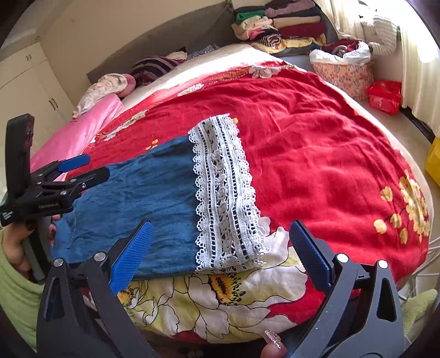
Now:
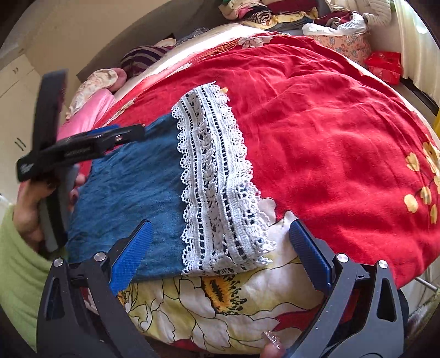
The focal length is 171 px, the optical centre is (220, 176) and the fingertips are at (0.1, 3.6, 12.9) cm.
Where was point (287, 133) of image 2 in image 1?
[285, 166]
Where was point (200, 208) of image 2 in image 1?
[212, 220]
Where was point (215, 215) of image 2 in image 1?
[225, 226]
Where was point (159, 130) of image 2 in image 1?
[175, 150]
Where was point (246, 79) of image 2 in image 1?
[255, 112]
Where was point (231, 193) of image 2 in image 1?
[239, 211]
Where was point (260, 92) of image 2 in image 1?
[266, 127]
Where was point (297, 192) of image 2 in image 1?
[288, 213]
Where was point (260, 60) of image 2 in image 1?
[268, 94]
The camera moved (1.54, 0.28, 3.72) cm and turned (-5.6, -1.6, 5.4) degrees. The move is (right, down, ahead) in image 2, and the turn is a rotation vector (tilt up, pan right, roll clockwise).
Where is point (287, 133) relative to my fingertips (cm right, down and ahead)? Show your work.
Match in image 1: (285, 166)
Lens distortion: too large to triangulate
Estimated depth ≈ 14.2 cm
Right of the camera ≈ 6.0 cm
Down from the camera ≈ -3.9 cm
From the fingertips = (right, down, depth) − fingertips = (6.0, -3.9, 14.2) − (0.1, 3.6, 12.9) = (5.9, -7.5, 1.3) cm
Between the fingers? no
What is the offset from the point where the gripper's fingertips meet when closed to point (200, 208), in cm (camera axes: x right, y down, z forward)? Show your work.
Match in image 1: (212, 220)
Lens distortion: small
With the camera's turn undone = (212, 220) rotated by (5.6, 1.6, -5.4) degrees = (220, 203)
Parallax in x = 220 − 200 = 20 px
Pixels from centre = 220 − 220 = 0 px
Depth = (focal length × move right − pixels from centre × move ahead) ÷ parallax = (171 × 1.54 − 0 × 3.72) ÷ 20 = (263.34 − 0) ÷ 20 = 263.34 ÷ 20 = 13.2 cm
Right of the camera = (x − centre x) × depth ÷ focal length = (200 − 220) × 13.2 ÷ 171 = -1.5 cm
Down from the camera = (y − centre y) × depth ÷ focal length = (208 − 176) × 13.2 ÷ 171 = 2.5 cm
From the fingertips = (right, down, depth) − fingertips = (-1.5, 2.5, 13.2) − (0.1, 3.6, 12.9) = (-1.6, -1.1, 0.3) cm
Between the fingers? maybe
